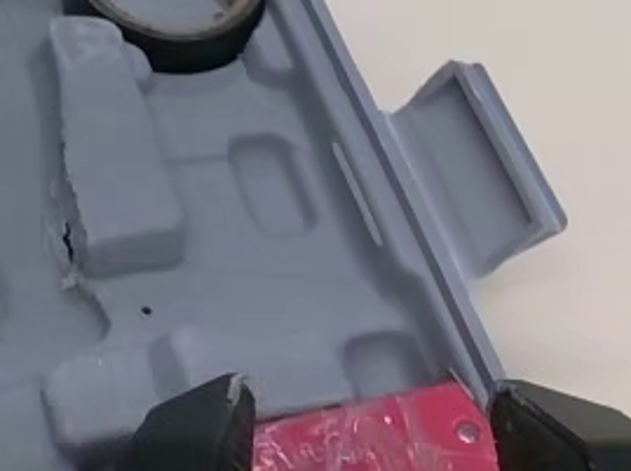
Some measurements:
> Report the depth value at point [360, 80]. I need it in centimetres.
19.0
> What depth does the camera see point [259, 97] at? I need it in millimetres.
194
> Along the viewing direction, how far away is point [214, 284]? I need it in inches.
6.5
